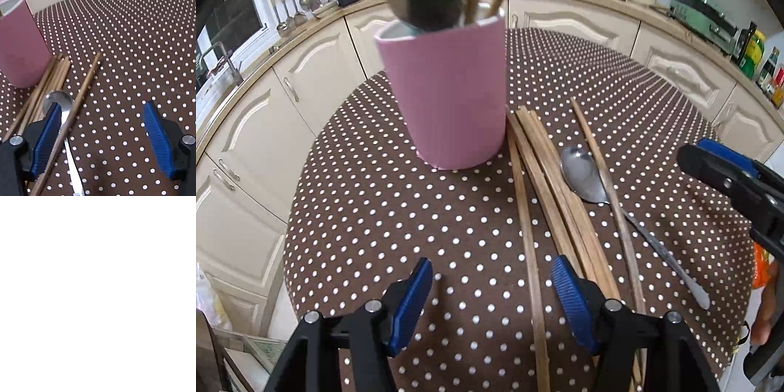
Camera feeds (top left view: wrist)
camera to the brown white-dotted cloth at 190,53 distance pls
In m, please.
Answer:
0.210 metres
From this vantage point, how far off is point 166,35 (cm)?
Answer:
24.2 centimetres
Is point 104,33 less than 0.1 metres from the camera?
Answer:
No
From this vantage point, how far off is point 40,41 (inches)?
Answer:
8.8 inches
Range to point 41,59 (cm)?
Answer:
23.4 centimetres
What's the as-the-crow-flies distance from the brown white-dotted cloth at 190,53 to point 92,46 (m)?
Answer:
0.141 metres
